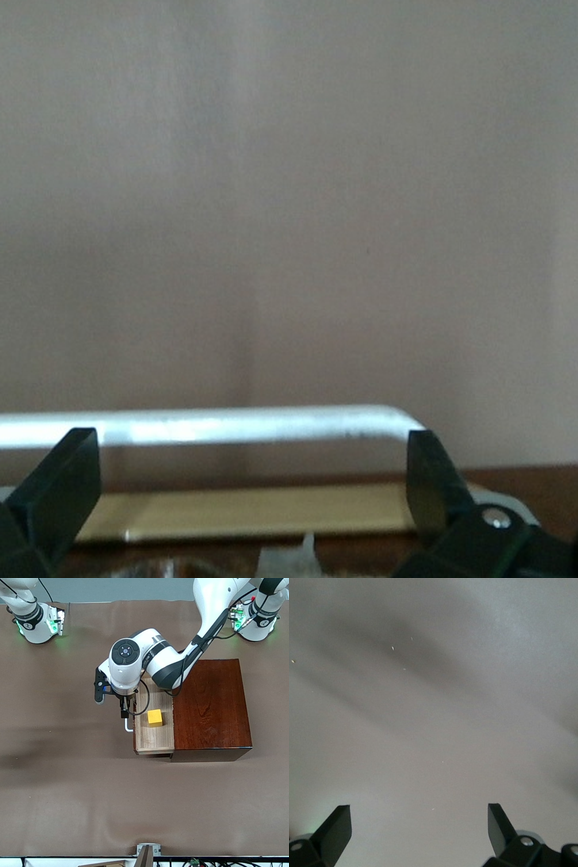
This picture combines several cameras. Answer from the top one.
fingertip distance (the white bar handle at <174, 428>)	30 millimeters
